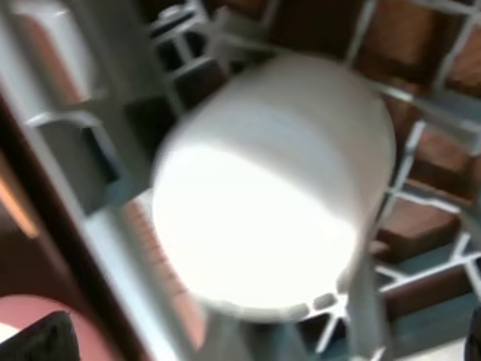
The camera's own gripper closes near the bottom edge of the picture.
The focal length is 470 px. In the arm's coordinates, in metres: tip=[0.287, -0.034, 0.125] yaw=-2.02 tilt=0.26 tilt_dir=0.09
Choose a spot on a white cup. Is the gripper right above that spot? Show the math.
White cup: at (271, 175)
Where the gripper would land: (281, 274)
Offset right in the image ≈ -0.004 m
Offset up in the image ≈ 0.028 m
Image right, in the arm's axes = (cos(yaw), sin(yaw)) = (cos(-2.02), sin(-2.02)) = (-0.434, -0.901)
Image up, in the arm's axes = (-sin(yaw), cos(yaw)) = (0.901, -0.434)
Move = offset right * image right + offset up * image up = -0.004 * (-0.434, -0.901) + 0.028 * (0.901, -0.434) = (0.027, -0.009) m
Target = tip + move = (0.287, -0.034) + (0.027, -0.009) = (0.314, -0.043) m
Distance to move = sqrt(0.027^2 + (-0.009)^2) = 0.028 m
Lined up (within 0.02 m)? 0.028 >= 0.02, so no
